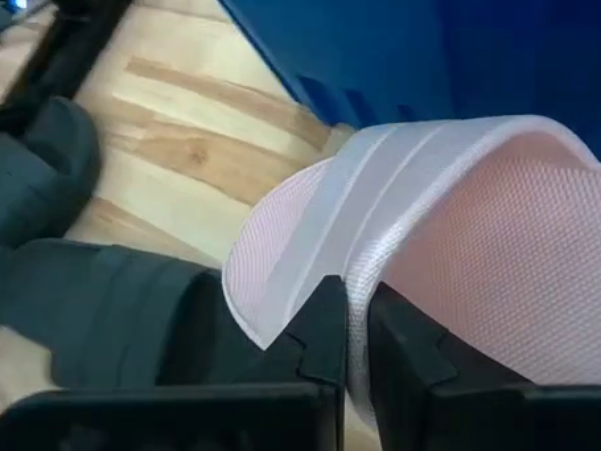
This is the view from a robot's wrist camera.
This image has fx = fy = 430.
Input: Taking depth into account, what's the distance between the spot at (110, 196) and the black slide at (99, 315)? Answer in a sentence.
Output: The vector from the spot at (110, 196) to the black slide at (99, 315) has a length of 143 mm.
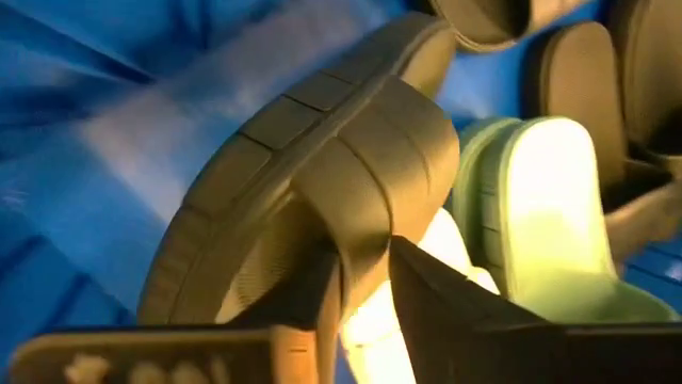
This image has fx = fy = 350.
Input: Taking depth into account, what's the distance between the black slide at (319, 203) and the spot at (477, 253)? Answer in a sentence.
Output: The vector from the black slide at (319, 203) to the spot at (477, 253) has a length of 199 mm.
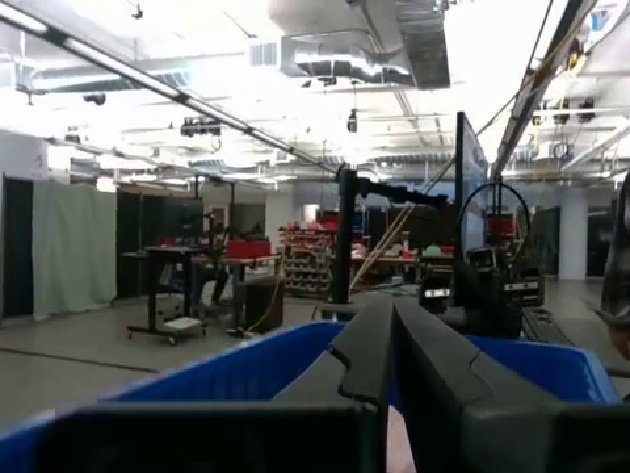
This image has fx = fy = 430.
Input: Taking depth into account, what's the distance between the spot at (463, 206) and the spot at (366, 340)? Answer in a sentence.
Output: The vector from the spot at (463, 206) to the spot at (366, 340) has a length of 1090 mm.
